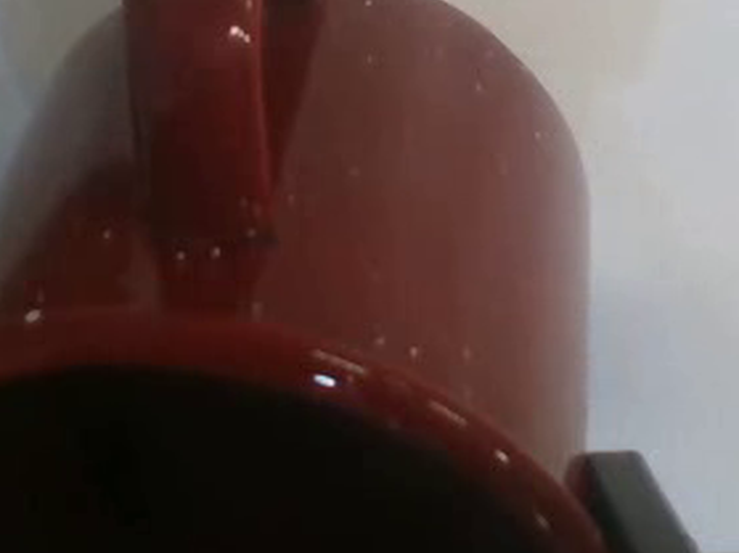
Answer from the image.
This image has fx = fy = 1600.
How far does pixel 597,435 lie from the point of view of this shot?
around 28.3 cm
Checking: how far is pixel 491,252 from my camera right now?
around 17.0 cm
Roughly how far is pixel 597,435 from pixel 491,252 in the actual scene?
around 12.0 cm
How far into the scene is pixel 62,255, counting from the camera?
around 14.9 cm
